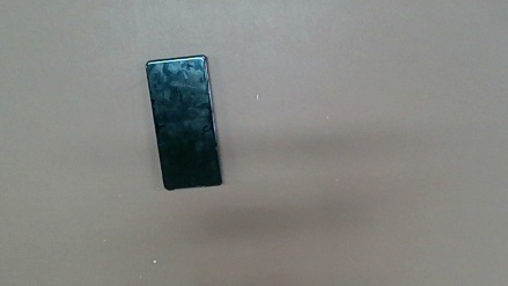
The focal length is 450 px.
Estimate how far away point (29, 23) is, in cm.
51.1
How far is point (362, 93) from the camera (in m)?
0.548
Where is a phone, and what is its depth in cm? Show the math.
Location: (179, 87)
Edges: (175, 58), (191, 187)
Apparent size = sqrt((191 - 175)^2 + (187 - 58)^2) = 130 px
Physical size ≈ 15.5 cm
Distance = focal length * physical size / apparent size = 450 * 15.5 / 130 = 53.7 cm
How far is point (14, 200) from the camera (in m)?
0.555
